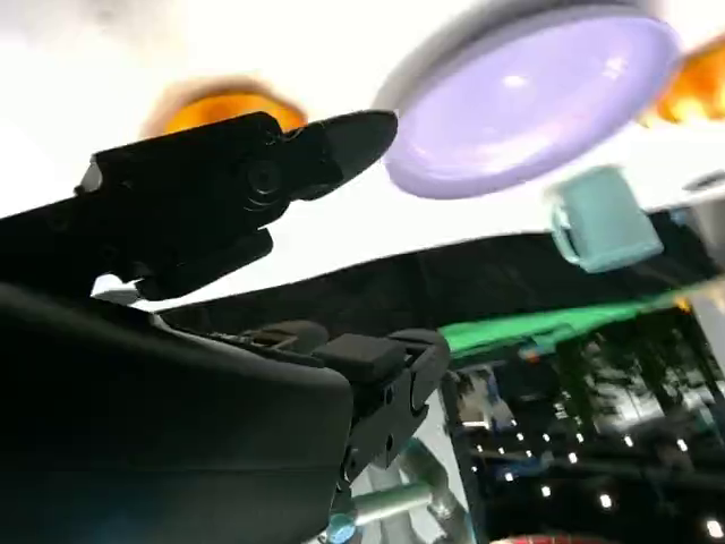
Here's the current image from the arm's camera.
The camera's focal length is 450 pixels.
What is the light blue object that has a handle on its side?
The light blue object is a mug.
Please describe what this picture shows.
The picture shows a black robotic gripper near a white surface holding a purple plate, a light blue mug and orange objects, with a dark background containing small bright lights.
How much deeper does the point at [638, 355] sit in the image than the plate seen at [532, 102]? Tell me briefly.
Around 3798 mm, I think.
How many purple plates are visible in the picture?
There is one purple plate visible.
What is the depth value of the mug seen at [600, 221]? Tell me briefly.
About 464 mm from the camera.
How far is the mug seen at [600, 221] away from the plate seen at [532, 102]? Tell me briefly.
Roughly 208 mm.
